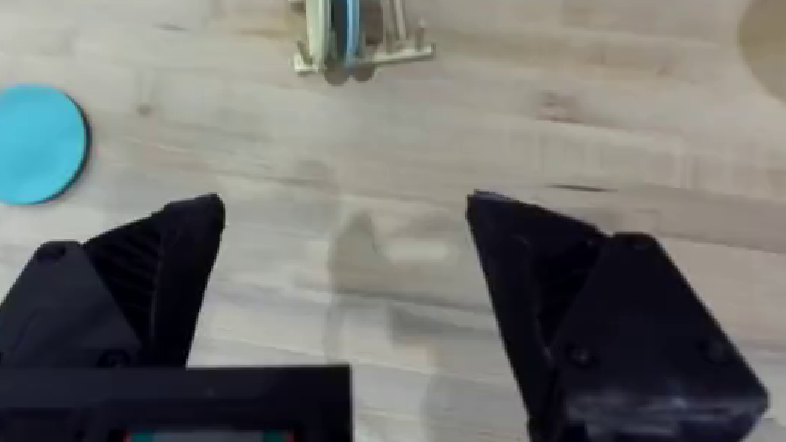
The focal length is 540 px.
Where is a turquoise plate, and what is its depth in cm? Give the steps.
Position in the image: (30, 144)
Endpoints: (29, 85), (29, 204)
Span in pixels = 204 - 85 = 119 px
Real span: about 11.5 cm
Distance = focal length * real span / span in pixels = 540 * 11.5 / 119 = 52.2 cm
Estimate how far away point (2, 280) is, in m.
0.502
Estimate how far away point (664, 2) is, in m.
0.499
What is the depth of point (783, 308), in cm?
45.9
